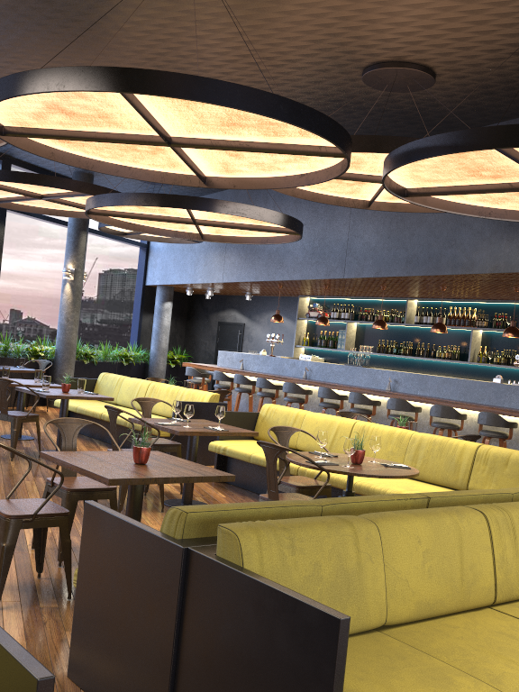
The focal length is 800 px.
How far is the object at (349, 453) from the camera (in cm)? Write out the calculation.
Endpoints: (347, 437), (351, 465)
Physical span ~ 20.9 cm
Span in pixels = sqrt((351 - 347)**2 + (465 - 437)**2) = 28 px
Distance from the camera = focal length * physical span / span in pixels = 800 * 20.9 / 28 = 597.1 cm
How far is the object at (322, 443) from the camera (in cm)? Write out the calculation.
Endpoints: (321, 430), (324, 457)
Physical span ~ 20.8 cm
Span in pixels = sqrt((324 - 321)**2 + (457 - 430)**2) = 27 px
Distance from the camera = focal length * physical span / span in pixels = 800 * 20.8 / 27 = 616.3 cm
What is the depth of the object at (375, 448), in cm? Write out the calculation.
Endpoints: (375, 436), (375, 463)
Physical span ~ 21.1 cm
Span in pixels = 463 - 436 = 27 px
Distance from the camera = focal length * physical span / span in pixels = 800 * 21.1 / 27 = 625.2 cm
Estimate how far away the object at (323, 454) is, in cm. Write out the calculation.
Endpoints: (308, 452), (339, 454)
Physical span ~ 24.9 cm
Span in pixels = sqrt((339 - 308)**2 + (454 - 452)**2) = 31 px
Distance from the camera = focal length * physical span / span in pixels = 800 * 24.9 / 31 = 642.6 cm
